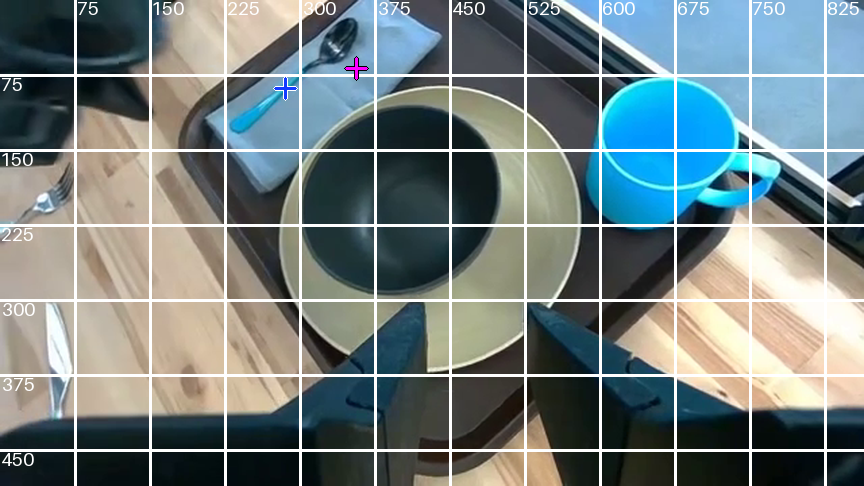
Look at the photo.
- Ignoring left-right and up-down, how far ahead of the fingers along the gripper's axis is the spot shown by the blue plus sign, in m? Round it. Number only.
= 0.39
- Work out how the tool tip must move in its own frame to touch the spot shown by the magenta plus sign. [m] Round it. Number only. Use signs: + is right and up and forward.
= (-0.10, +0.07, +0.40)
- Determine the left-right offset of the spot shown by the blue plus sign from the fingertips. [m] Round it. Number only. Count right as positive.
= -0.18
